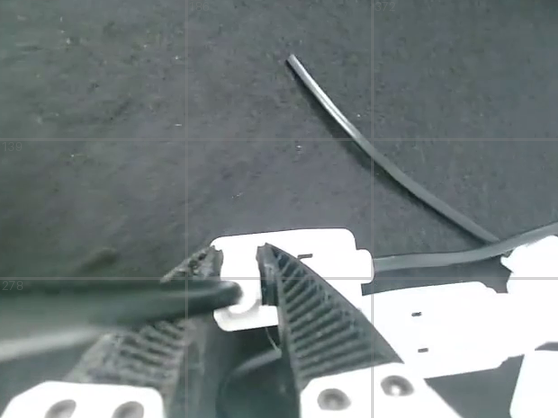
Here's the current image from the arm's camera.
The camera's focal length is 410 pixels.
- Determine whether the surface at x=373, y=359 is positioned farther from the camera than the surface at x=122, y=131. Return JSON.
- {"result": false}
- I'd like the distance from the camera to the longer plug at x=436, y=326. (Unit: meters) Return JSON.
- {"result_m": 0.136}
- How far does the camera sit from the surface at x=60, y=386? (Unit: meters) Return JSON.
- {"result_m": 0.076}
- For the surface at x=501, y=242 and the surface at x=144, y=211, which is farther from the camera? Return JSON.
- {"result": "surface at x=501, y=242"}
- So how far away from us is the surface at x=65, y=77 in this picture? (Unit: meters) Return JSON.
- {"result_m": 0.154}
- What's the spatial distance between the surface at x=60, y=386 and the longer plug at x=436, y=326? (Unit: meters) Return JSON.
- {"result_m": 0.111}
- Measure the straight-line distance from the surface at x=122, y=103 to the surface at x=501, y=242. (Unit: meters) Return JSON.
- {"result_m": 0.168}
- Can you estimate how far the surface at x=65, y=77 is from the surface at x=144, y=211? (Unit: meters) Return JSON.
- {"result_m": 0.061}
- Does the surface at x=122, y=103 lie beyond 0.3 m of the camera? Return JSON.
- {"result": false}
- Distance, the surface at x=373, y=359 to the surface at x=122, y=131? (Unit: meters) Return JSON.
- {"result_m": 0.120}
